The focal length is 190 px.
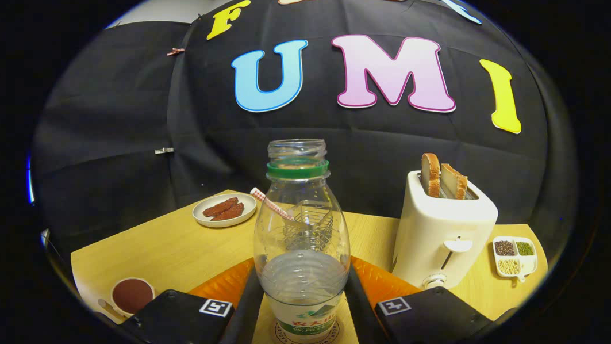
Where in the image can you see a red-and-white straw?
[271,204]

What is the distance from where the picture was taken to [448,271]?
0.149m

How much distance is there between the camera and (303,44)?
1.656 ft

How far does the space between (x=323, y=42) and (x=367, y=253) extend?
0.686 meters

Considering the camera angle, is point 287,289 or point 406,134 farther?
point 406,134

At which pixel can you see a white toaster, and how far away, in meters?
(441, 237), 0.150 meters

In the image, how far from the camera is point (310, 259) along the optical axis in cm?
8.9

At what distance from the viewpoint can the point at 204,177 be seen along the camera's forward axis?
89.6cm

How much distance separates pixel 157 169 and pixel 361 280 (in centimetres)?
114.5

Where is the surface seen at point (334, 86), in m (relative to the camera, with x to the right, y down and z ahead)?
(0.085, -0.294, 0.502)

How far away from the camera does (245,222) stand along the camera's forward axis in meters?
0.498

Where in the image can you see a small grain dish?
(514, 255)

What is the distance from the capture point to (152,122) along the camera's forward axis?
0.763m

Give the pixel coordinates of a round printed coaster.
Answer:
(279, 335)

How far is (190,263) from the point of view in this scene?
11.40 inches

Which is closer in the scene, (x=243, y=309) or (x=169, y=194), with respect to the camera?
(x=243, y=309)

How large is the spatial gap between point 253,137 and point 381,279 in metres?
0.669

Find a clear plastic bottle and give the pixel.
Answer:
[302,237]

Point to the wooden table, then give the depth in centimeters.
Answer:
[173, 249], 33.8 centimeters

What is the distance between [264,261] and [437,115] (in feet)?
1.780

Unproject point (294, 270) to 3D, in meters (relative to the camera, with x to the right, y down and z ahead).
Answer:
(-0.006, 0.061, 0.089)

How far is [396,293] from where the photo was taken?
0.073 m

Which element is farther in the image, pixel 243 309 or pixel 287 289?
pixel 287 289
